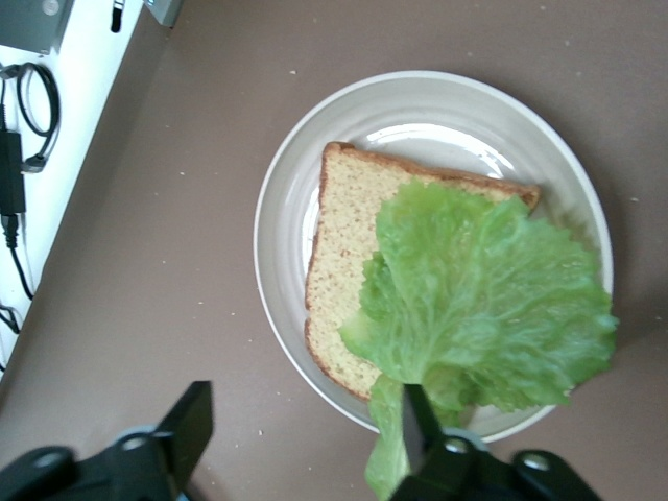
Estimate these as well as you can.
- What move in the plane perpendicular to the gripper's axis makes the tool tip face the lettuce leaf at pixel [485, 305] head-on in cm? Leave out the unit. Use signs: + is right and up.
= 8, 3
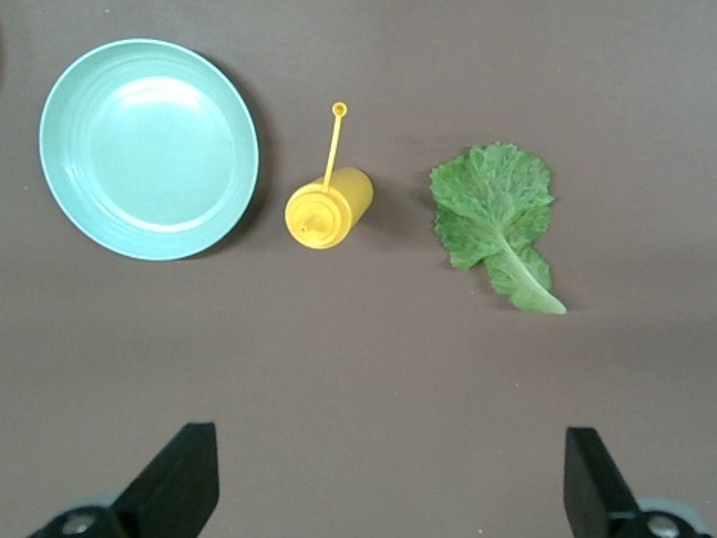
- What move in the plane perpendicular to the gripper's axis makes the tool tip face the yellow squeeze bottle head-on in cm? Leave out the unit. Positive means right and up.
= -6, 4
